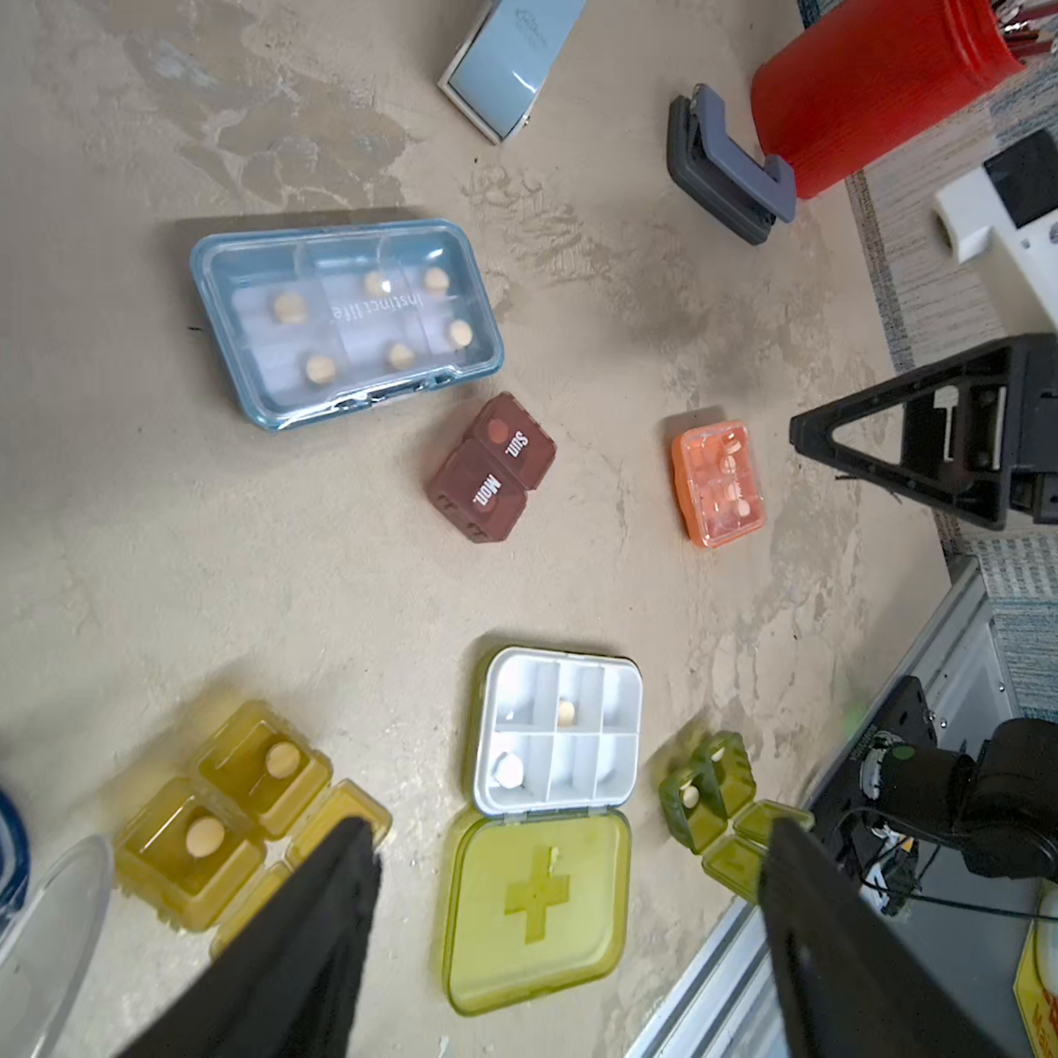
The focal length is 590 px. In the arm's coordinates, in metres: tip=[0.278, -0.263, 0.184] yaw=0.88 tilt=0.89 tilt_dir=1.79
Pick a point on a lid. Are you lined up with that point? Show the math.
Lid: at (353, 321)
Going straight down, the gripper lands at: (316, 728)
Error right in the picture ≈ -0.003 m
Error up in the picture ≈ 0.143 m
Picture right, in the arm's axes = (cos(yaw), sin(yaw)) = (cos(0.88), sin(0.88)) = (0.637, 0.771)
Picture up, in the arm's axes = (-sin(yaw), cos(yaw)) = (-0.771, 0.637)
Move = error right * picture right + error up * picture up = -0.003 * (0.637, 0.771) + 0.143 * (-0.771, 0.637) = (-0.112, 0.089) m
Goal = tip + move = (0.278, -0.263) + (-0.112, 0.089) = (0.166, -0.174) m
Distance to move = sqrt((-0.112)^2 + 0.089^2) = 0.143 m
Lined up (within 0.02 m)? 0.143 >= 0.02, so no
